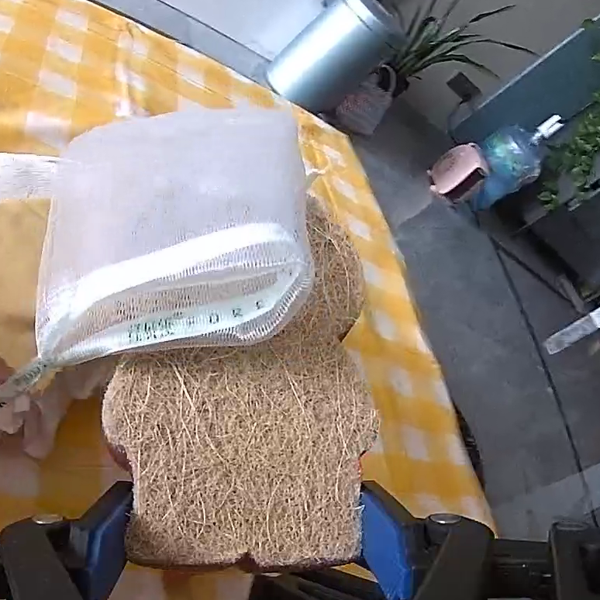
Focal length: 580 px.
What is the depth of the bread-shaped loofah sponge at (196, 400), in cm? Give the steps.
Physical span ≈ 6.8 cm
Edge pixels: (102, 412), (364, 381)
Span in the image = √((364 - 102)² + (412 - 381)²) = 264 px
Distance = focal length × physical span / span in the image = 580 × 6.8 / 264 = 14.9 cm
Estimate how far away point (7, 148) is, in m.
0.307
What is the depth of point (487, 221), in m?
2.484
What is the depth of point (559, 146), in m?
2.398
